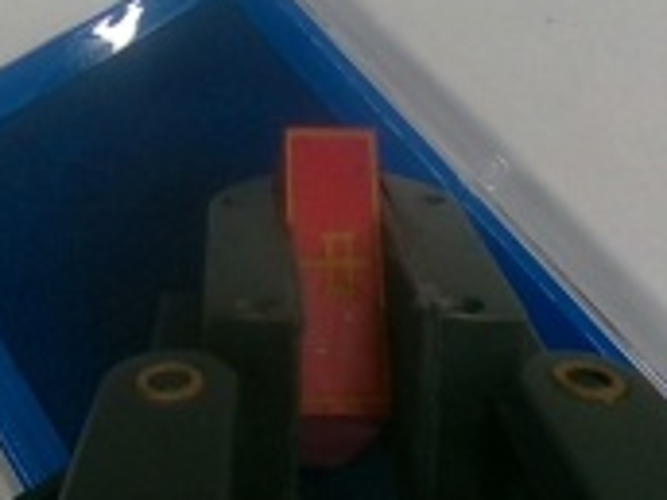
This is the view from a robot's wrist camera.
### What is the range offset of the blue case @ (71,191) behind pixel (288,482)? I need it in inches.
2.1 inches

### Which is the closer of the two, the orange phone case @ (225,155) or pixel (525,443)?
no orange phone case in view

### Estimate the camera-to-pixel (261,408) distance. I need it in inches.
3.1 inches

